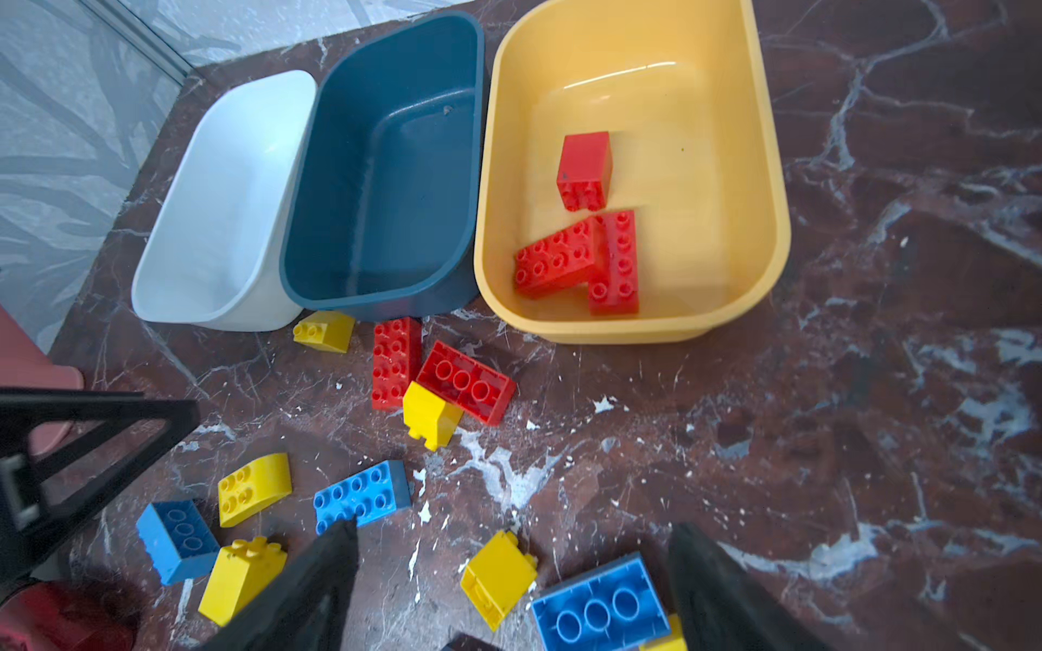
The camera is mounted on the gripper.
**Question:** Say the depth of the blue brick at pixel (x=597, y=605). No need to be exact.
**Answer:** approximately 19 cm

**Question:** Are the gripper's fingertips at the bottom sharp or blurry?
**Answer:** Blurry

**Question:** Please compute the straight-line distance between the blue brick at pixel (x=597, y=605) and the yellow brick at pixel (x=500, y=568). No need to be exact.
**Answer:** approximately 6 cm

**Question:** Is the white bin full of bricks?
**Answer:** No, it's empty.

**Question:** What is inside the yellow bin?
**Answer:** Red toy bricks

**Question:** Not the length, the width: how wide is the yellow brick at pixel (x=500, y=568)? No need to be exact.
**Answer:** approximately 4 cm

